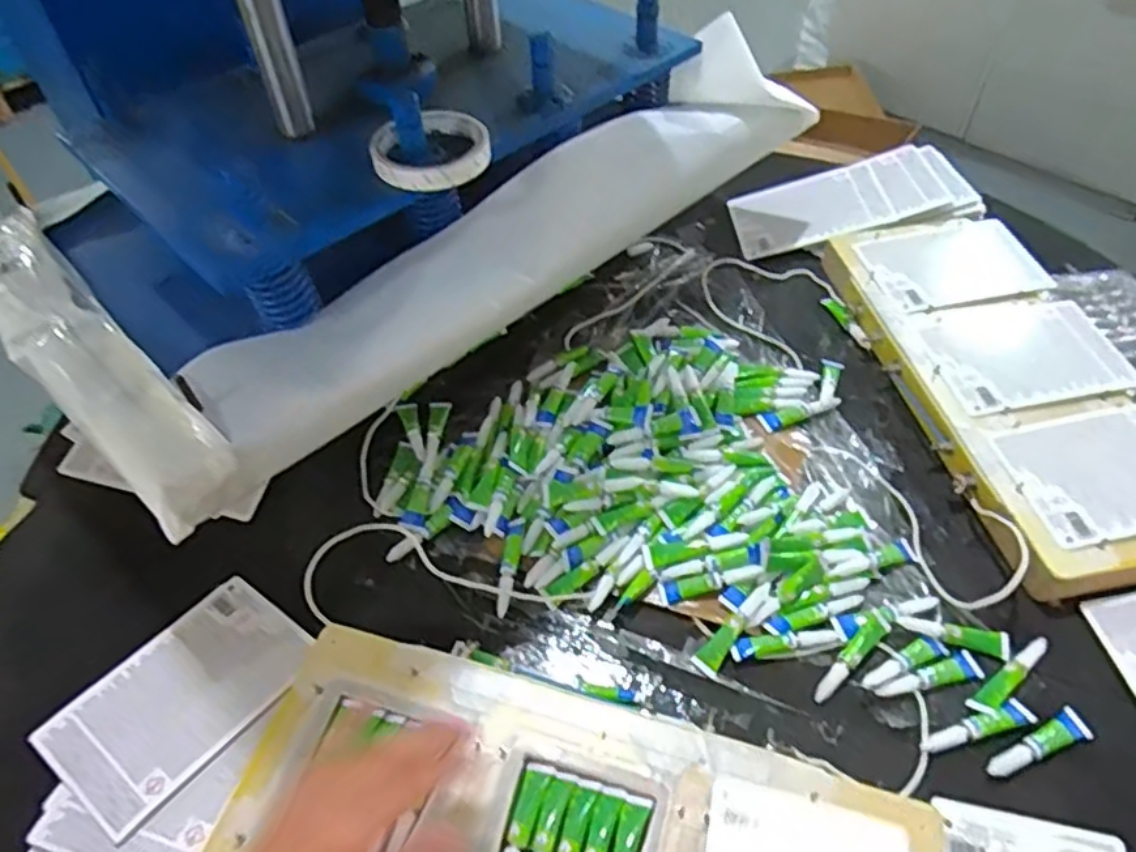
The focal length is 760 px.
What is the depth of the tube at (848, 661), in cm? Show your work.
Edges: (890, 611), (813, 697)
Physical size ≈ 8.5 cm
Apparent size = sqrt((890 - 813)^2 + (697 - 611)^2) = 115 px
Depth = focal length * physical size / apparent size = 760 * 8.5 / 115 = 56.2 cm
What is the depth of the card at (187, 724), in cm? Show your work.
Edges: (70, 792), (274, 605)
Physical size ≈ 20.0 cm
Apparent size = sqrt((274 - 70)^2 + (792 - 605)^2) = 277 px
Depth = focal length * physical size / apparent size = 760 * 20.0 / 277 = 54.9 cm
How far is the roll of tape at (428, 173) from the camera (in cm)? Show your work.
Edges: (369, 151), (491, 151)
Physical size ≈ 9.5 cm
Apparent size = 491 - 369 = 122 px
Depth = focal length * physical size / apparent size = 760 * 9.5 / 122 = 59.2 cm
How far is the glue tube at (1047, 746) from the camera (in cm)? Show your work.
Edges: (985, 768), (1086, 723)
Physical size ≈ 7.6 cm
Apparent size = sqrt((1086 - 985)^2 + (768 - 723)^2) = 111 px
Depth = focal length * physical size / apparent size = 760 * 7.6 / 111 = 52.0 cm
